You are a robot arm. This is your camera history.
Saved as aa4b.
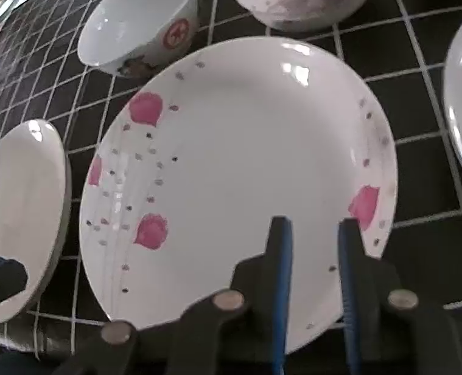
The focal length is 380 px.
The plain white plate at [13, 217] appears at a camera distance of 12.1 inches.
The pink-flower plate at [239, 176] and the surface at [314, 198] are 1.9 inches apart.
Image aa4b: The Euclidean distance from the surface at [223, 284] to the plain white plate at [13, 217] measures 9.0 inches.
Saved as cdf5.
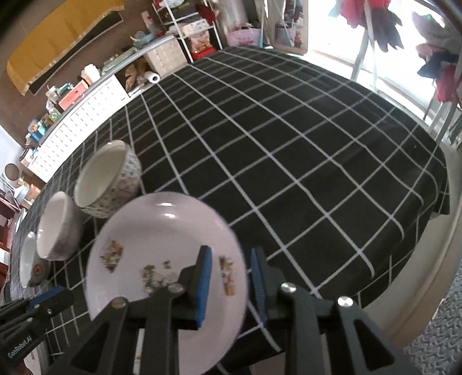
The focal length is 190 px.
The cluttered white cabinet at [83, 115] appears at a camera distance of 45.3 inches.
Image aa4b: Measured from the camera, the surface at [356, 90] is 6.8 inches away.
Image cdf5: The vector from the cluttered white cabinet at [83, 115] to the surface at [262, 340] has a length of 70.2 inches.
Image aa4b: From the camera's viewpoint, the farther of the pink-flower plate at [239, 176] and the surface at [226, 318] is the pink-flower plate at [239, 176].
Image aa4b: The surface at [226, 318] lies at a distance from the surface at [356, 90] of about 5.4 inches.
